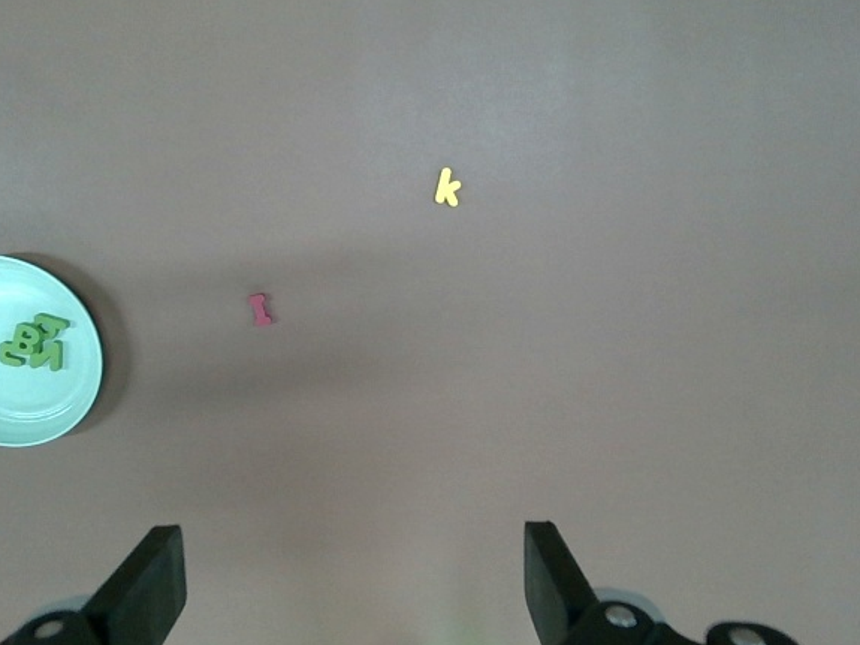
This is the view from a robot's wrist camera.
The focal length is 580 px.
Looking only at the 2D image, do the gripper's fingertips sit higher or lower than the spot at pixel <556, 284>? Lower
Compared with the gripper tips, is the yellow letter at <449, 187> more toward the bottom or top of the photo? Top
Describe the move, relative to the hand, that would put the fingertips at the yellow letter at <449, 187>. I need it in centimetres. Right by 6.9 cm, up by 14.2 cm, forward by 41.3 cm
